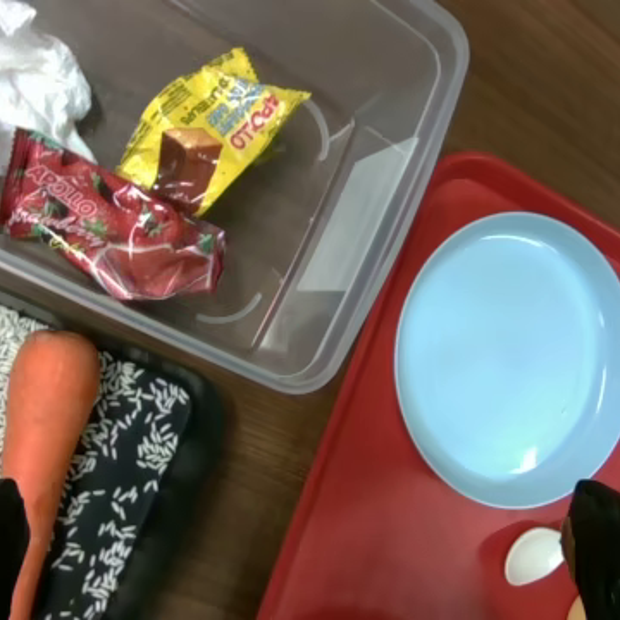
Q: To crop the red wrapper seen at 109,224 out of the photo while keeping the yellow wrapper seen at 214,128, which edge should you trim from: top or bottom?
A: bottom
Q: If the gripper was sweeping leftward in the camera view to line up with the red wrapper seen at 109,224 and stopped now, which describes its error, stopped short or overshot?
A: stopped short
Q: Looking from the camera, should the label 'the yellow wrapper seen at 214,128 is on the right of the red wrapper seen at 109,224' be rejected?
A: no
Q: Which vertical rule-of-thirds line is the yellow wrapper seen at 214,128 farther from: right or left?
A: right
